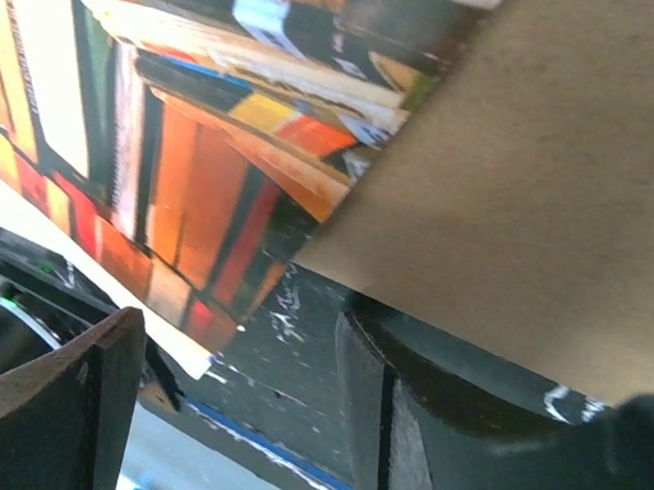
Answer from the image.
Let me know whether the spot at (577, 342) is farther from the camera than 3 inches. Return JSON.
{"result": true}
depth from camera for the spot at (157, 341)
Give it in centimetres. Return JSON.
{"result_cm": 24.0}
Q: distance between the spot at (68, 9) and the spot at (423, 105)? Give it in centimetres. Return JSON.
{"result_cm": 8.4}
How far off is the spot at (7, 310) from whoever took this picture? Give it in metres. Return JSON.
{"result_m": 0.297}
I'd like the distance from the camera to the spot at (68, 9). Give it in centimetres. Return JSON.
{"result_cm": 11.9}
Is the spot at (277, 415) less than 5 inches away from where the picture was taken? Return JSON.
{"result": false}
